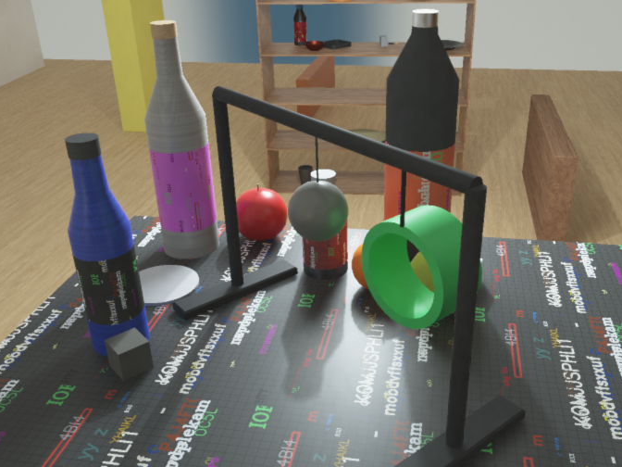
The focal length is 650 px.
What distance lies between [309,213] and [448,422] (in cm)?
21.4

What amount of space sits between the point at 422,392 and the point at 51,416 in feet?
1.151

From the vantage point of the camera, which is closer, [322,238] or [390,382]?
[322,238]

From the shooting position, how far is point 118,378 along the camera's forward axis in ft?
2.191

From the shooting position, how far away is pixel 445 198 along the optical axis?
826 millimetres

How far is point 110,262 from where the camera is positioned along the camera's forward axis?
65.4cm

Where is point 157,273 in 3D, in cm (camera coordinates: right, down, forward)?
(-19.6, 5.2, 84.8)

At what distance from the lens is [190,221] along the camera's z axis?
0.866 m

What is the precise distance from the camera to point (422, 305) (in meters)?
0.573

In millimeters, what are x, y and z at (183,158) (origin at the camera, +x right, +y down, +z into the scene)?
(-159, -93, 827)

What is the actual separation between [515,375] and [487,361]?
0.032 m

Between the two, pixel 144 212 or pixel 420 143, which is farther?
pixel 144 212

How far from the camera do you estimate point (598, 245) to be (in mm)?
884

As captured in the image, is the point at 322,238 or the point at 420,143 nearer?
the point at 322,238

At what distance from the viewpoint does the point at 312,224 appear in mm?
588

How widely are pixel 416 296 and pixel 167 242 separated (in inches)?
16.62

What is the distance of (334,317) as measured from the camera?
751 millimetres

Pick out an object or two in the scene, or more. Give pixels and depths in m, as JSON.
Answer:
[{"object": "ball", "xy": [317, 210], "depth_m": 0.584}, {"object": "bottle", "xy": [420, 116], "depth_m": 0.766}]
